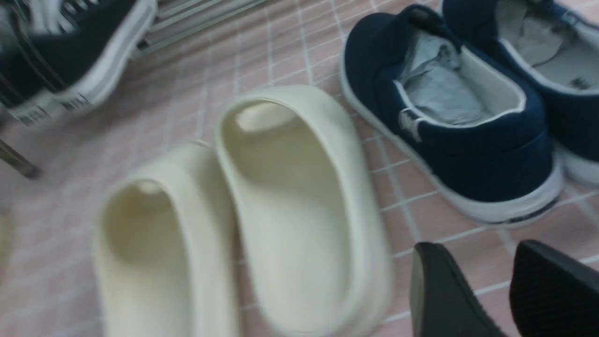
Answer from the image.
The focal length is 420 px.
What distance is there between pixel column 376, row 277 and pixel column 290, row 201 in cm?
approx 11.0 cm

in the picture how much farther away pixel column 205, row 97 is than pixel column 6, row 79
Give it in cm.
I'd say 9.2 cm.

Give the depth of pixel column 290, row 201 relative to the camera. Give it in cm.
Estimated at 34.6 cm.

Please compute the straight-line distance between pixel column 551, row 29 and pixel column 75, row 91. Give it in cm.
46.9 cm or so.

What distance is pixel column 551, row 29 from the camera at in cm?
Its depth is about 32.3 cm.

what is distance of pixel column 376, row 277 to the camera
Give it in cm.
That's 25.9 cm.

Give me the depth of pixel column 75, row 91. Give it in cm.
It's 47.7 cm away.

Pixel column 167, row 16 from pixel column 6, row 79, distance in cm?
Just about 30.3 cm.

